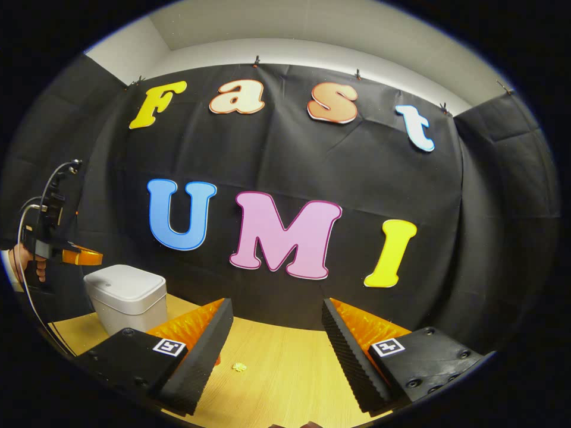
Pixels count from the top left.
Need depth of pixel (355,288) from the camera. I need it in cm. approx. 61 centimetres
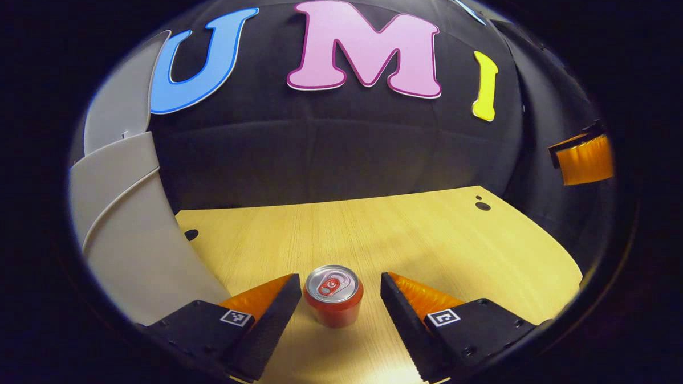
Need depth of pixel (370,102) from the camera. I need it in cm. approx. 35 centimetres
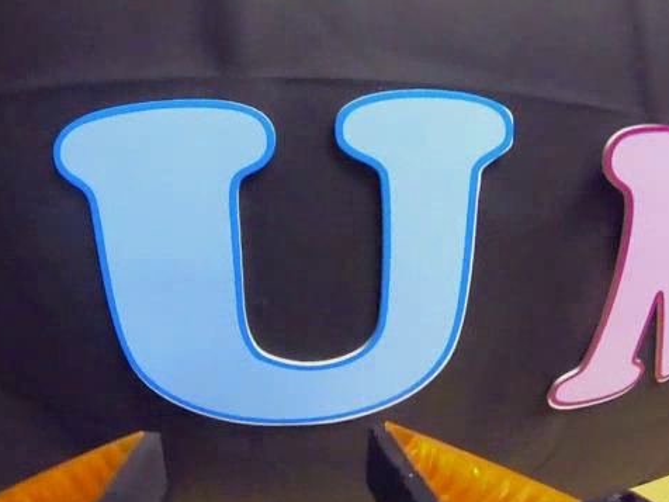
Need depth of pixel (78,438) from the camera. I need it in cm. approx. 40 centimetres
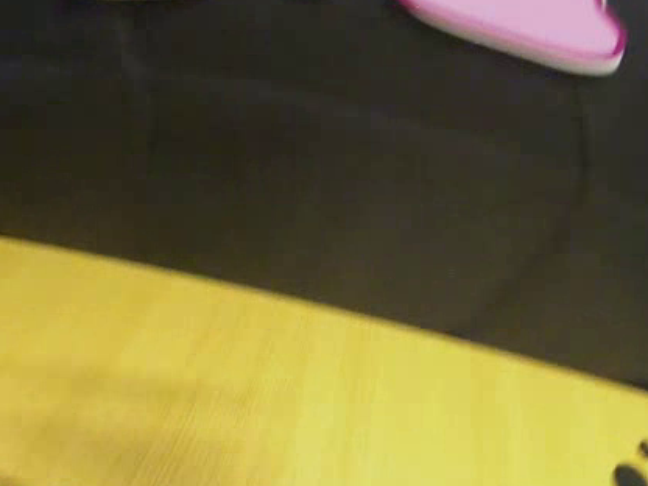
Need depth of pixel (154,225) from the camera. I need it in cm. approx. 42 centimetres
